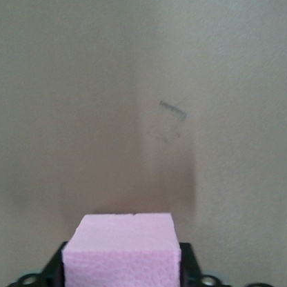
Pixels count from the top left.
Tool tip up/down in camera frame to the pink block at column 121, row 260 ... up
